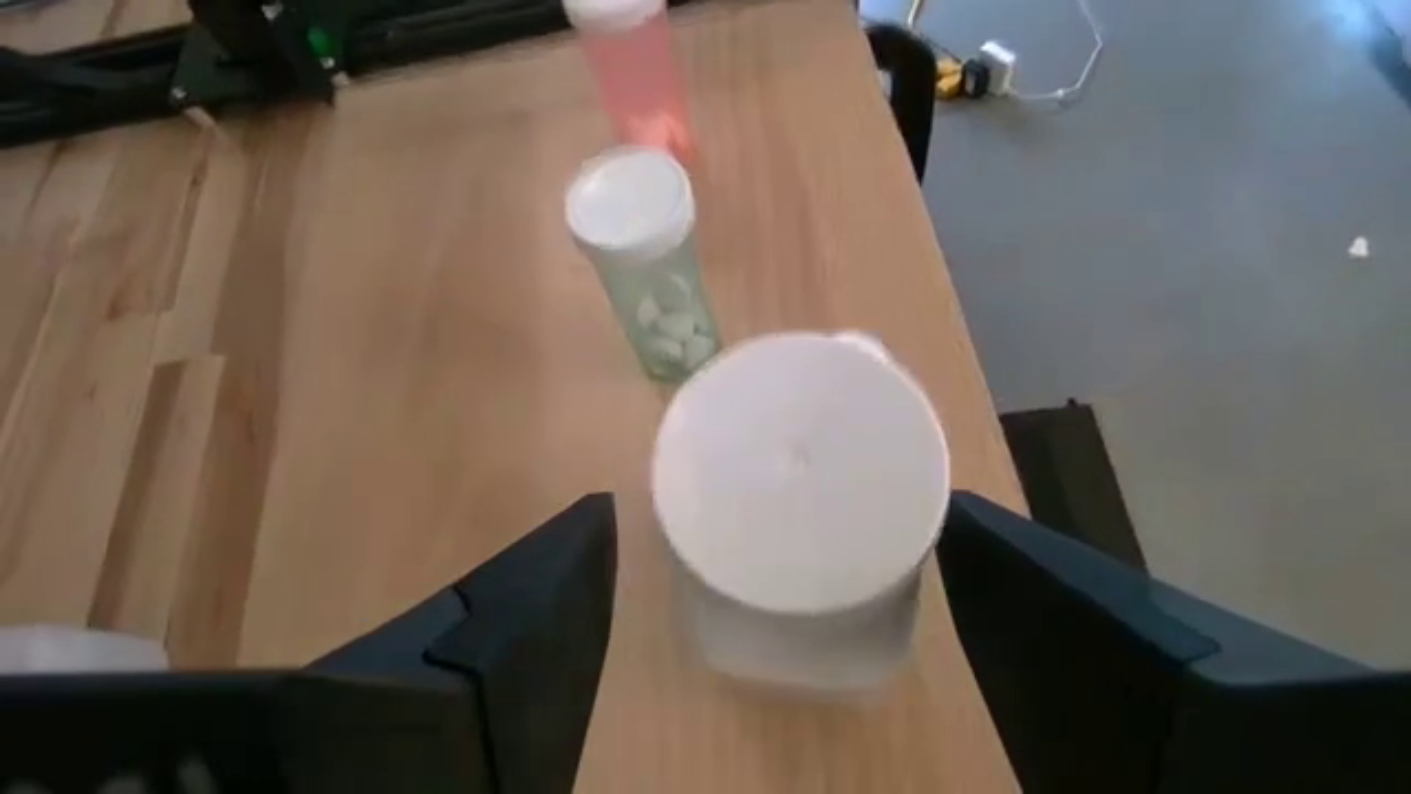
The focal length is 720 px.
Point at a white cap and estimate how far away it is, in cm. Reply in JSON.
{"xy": [629, 201], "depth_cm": 14.7}
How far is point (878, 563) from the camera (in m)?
0.086
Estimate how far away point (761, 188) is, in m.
0.227
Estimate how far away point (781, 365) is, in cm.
9.9
